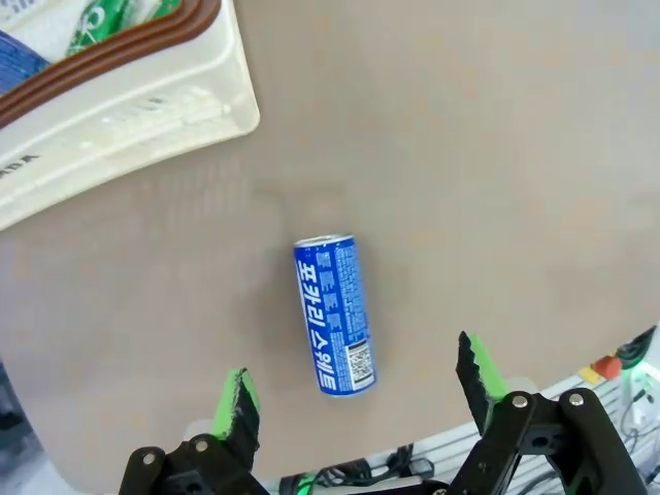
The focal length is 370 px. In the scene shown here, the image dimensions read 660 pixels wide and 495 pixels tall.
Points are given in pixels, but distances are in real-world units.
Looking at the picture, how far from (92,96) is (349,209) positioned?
238 millimetres

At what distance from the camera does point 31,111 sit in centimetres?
11.8

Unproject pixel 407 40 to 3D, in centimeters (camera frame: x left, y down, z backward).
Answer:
(-7.7, -20.9, -32.0)

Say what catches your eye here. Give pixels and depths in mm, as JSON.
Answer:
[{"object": "blue can", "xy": [336, 312], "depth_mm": 288}, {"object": "green can", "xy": [102, 24], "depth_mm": 248}, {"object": "basket", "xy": [134, 108], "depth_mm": 164}]

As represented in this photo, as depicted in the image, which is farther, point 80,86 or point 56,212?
point 56,212

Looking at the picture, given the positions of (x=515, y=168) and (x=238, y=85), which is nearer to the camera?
(x=238, y=85)

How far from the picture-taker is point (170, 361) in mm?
331

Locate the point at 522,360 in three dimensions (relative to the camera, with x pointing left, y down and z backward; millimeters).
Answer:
(-213, 118, -365)

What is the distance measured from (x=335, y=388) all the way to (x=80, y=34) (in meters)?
0.39

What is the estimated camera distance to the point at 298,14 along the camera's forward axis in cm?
30.9

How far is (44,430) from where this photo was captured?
1.063 feet

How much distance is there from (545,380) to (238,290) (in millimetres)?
357

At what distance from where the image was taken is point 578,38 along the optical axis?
33.5cm

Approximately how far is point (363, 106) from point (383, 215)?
10.2cm

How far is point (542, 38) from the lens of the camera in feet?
1.09

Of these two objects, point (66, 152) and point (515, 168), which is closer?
point (66, 152)

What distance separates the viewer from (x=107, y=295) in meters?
0.32

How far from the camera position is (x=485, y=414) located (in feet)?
0.30
